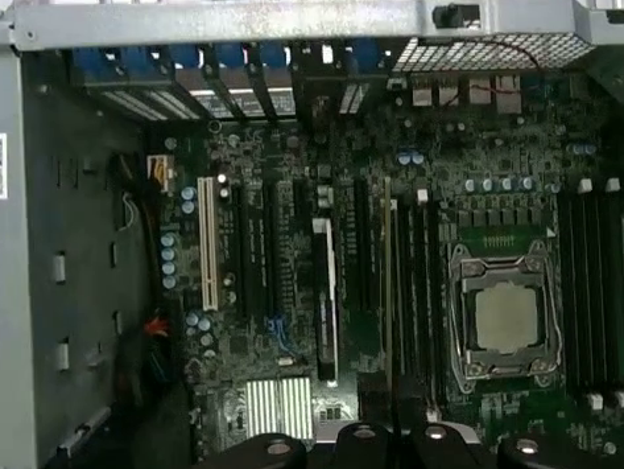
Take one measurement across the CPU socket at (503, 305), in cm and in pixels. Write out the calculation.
Physical size ≈ 8.2 cm
Edge pixels: (501, 258), (507, 377)
Size in pixels = √((507 − 501)² + (377 − 258)²) = 119 px
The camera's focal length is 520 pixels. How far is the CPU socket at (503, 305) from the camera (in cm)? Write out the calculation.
Distance from the camera = focal length × physical size ÷ size in pixels = 520 × 8.2 ÷ 119 = 35.8 cm
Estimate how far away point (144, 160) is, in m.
0.34
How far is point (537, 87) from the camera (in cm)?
36.7
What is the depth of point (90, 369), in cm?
25.0
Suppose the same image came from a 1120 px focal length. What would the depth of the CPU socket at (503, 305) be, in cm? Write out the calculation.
Distance from the camera = focal length × physical size ÷ size in pixels = 1120 × 8.2 ÷ 119 = 77.2 cm
